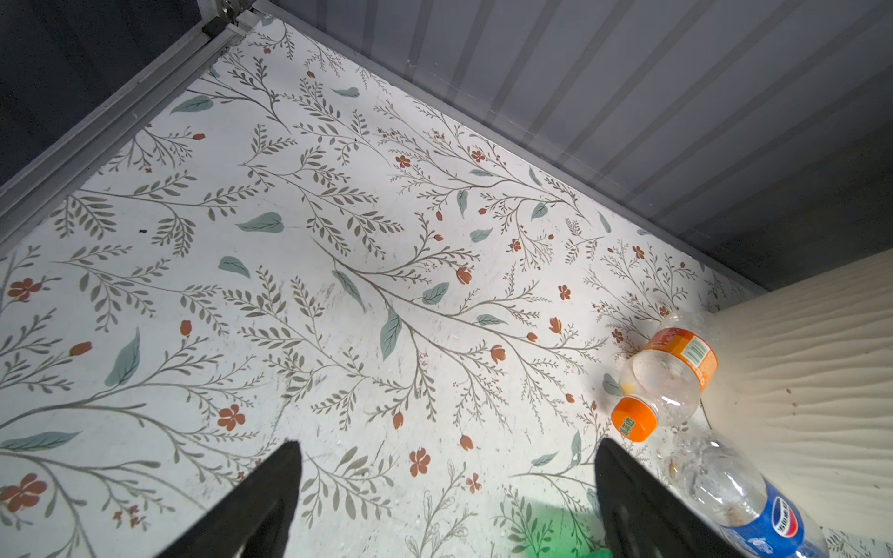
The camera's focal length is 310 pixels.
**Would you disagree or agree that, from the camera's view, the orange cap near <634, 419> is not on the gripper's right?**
disagree

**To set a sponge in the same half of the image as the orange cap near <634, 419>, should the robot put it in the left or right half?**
right

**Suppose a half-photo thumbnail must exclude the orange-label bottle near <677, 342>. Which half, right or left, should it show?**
left

